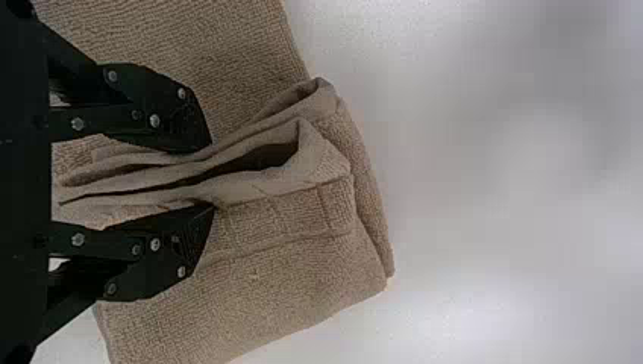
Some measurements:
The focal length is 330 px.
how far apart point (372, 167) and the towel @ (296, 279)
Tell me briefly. Measured in 3D, the distance from point (372, 167) to the towel @ (296, 279) is 0.098m.
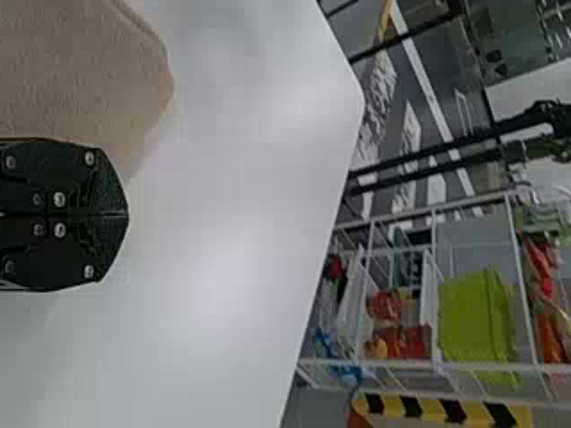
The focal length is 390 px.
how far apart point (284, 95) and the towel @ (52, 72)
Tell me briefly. Measured in 3D, the distance from point (284, 95) to the towel @ (52, 72) is 0.327m.
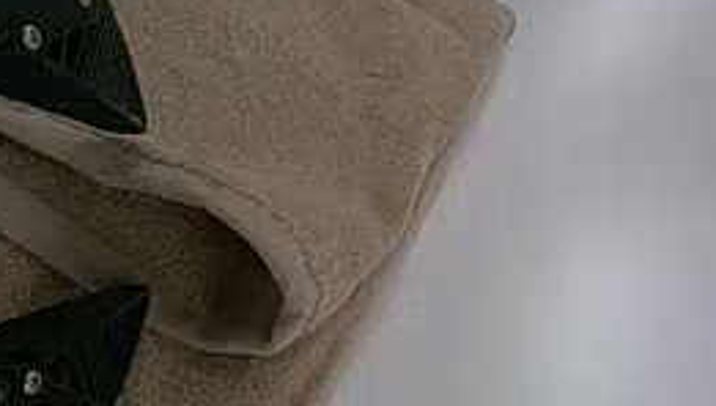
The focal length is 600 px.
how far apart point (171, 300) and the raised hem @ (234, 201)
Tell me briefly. Measured in 3D, the distance from point (171, 300) to the raised hem @ (234, 201) is 0.045m.
